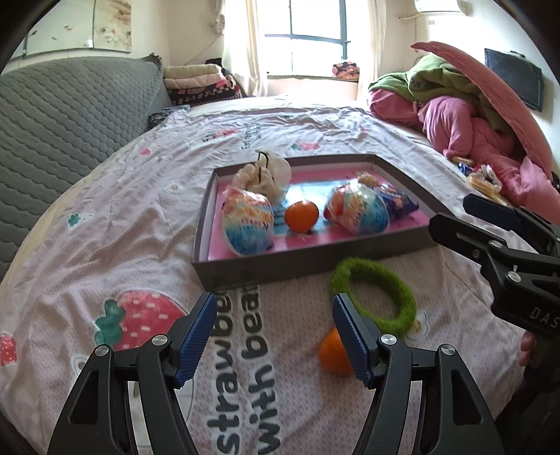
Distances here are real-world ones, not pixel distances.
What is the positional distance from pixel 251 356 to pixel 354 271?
0.108 metres

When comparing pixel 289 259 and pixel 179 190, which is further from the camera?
pixel 179 190

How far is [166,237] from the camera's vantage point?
258mm

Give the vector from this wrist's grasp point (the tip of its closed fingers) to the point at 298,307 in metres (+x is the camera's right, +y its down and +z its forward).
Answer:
(0.018, 0.021, 0.045)

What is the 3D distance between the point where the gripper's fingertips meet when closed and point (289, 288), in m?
0.062

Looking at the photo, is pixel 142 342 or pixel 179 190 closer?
pixel 142 342

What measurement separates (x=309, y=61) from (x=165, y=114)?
9.342 ft

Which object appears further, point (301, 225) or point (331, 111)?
point (331, 111)

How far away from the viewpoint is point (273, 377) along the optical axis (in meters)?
0.136

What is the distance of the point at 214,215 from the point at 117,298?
0.166 metres

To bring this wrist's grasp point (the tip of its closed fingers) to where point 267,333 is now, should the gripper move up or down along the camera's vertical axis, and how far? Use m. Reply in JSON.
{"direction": "down", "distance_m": 0.040}

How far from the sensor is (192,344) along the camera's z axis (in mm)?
78

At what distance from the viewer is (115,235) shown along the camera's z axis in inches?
9.99

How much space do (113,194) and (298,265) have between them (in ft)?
1.353

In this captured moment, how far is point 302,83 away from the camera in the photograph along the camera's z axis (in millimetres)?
2310

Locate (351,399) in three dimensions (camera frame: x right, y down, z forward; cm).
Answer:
(5.3, 11.3, 11.6)

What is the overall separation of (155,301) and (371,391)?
196 millimetres

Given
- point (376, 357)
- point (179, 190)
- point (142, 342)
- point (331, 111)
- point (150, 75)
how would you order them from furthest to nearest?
point (150, 75) > point (331, 111) > point (179, 190) > point (142, 342) > point (376, 357)

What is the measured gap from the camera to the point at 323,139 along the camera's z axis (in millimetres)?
538

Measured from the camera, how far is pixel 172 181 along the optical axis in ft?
1.182

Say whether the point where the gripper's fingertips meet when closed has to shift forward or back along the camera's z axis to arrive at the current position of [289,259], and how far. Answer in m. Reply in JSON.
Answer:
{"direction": "forward", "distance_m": 0.054}

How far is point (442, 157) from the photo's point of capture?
0.510m

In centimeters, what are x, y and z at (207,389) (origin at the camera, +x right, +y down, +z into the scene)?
(-5.0, 10.8, 12.4)

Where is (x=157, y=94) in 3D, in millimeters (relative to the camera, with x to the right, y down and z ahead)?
(-873, -1063, 1132)

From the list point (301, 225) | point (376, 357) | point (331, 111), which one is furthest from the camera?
point (331, 111)

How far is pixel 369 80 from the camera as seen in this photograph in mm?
2087

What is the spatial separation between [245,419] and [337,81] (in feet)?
10.792
